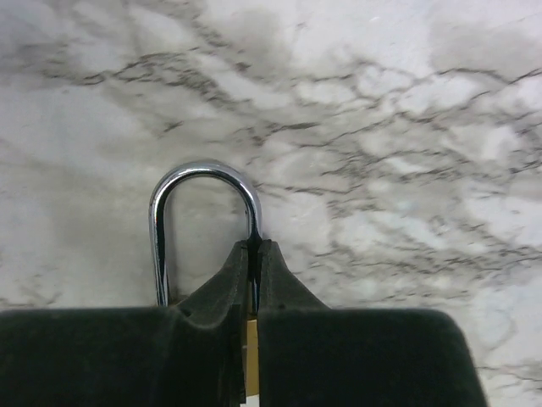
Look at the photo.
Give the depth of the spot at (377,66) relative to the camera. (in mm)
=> About 133 millimetres
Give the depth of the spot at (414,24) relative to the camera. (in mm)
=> About 130 millimetres
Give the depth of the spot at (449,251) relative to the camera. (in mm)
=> About 167 millimetres
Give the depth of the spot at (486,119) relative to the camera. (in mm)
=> About 146 millimetres
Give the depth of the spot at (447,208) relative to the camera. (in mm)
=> About 158 millimetres
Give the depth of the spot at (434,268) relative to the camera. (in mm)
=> About 169 millimetres
